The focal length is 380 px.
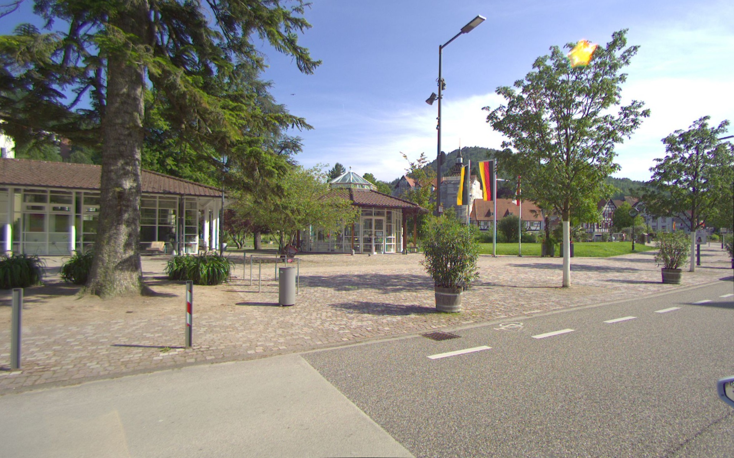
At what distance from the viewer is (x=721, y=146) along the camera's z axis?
18.2 m

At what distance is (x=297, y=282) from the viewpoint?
10.9m

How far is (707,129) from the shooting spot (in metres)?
17.7

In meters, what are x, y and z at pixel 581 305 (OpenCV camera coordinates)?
(4.70, 1.59, 8.36)

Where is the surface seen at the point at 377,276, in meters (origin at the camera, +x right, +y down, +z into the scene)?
(0.27, 1.43, 12.46)

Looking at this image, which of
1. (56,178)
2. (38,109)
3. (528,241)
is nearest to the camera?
(38,109)

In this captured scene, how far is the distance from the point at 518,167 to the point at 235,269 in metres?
10.1

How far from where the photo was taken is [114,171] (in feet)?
27.0

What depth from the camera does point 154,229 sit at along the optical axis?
2133cm

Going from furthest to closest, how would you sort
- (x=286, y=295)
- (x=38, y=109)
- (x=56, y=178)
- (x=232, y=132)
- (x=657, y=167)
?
(x=657, y=167), (x=56, y=178), (x=38, y=109), (x=286, y=295), (x=232, y=132)

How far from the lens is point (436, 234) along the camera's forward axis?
7924 millimetres

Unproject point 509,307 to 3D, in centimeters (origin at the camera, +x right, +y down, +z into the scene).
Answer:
(302, 157, 815)

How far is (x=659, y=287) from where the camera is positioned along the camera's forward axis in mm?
11624

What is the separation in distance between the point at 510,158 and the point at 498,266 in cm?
691

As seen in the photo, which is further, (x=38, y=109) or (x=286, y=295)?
(x=38, y=109)

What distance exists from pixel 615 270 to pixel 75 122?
19641 millimetres

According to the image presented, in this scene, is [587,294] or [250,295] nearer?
[250,295]

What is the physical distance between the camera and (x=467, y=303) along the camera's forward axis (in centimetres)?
845

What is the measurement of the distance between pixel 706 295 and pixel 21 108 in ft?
56.2

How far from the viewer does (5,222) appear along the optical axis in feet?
57.8

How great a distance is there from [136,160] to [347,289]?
5.84 m

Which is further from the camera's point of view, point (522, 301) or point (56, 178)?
point (56, 178)

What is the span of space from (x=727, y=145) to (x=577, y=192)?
1133cm
